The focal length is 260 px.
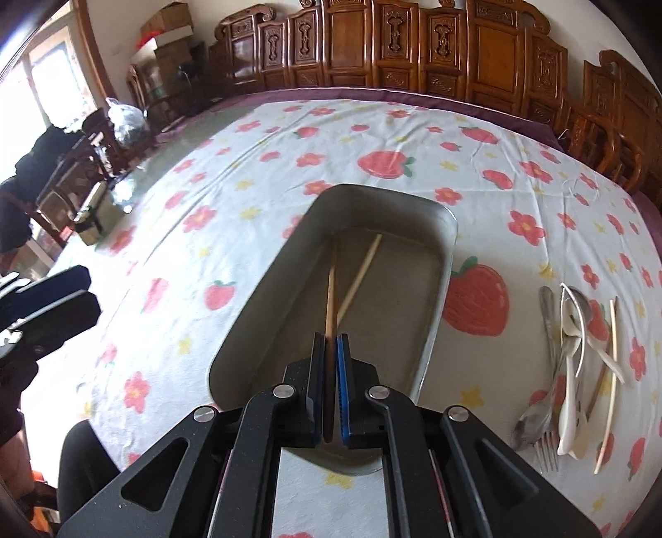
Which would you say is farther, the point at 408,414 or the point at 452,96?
the point at 452,96

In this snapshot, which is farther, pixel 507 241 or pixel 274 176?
pixel 274 176

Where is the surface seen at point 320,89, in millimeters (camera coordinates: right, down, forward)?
(-44, -920, 987)

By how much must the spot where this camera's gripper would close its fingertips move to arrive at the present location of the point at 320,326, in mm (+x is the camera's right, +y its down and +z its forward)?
(-9, 2, 76)

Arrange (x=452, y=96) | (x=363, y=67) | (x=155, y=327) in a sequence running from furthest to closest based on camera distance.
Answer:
(x=363, y=67) → (x=452, y=96) → (x=155, y=327)

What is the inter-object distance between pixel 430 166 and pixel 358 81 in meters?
1.038

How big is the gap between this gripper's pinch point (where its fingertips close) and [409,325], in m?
0.091

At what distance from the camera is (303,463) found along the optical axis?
14.7 cm

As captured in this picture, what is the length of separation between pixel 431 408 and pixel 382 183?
26.1 cm

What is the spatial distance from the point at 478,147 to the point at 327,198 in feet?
1.084

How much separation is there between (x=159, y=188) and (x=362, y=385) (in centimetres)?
53.7

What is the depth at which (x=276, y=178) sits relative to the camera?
0.344m

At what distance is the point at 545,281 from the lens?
194 mm

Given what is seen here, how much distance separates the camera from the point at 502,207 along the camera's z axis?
25.8 cm

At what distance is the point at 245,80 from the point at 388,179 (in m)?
1.553

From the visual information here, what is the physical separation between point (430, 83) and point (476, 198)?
0.989 metres

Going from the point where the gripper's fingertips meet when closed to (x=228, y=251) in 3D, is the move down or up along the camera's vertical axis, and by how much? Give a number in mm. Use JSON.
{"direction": "up", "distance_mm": 68}

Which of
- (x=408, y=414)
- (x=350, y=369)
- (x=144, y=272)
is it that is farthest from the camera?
(x=144, y=272)

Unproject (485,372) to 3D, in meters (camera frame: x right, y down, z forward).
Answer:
(0.123, 0.073, 0.163)

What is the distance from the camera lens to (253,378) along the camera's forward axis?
185 millimetres

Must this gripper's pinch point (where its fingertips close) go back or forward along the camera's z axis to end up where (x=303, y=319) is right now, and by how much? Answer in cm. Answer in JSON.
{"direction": "forward", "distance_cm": 8.2}

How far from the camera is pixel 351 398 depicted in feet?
0.258

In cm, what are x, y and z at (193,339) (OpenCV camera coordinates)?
(-13.0, 5.7, 21.4)

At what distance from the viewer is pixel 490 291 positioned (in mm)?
201

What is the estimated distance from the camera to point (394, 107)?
470mm

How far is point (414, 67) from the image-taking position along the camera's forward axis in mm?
800

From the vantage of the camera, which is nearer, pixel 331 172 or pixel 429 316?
pixel 429 316
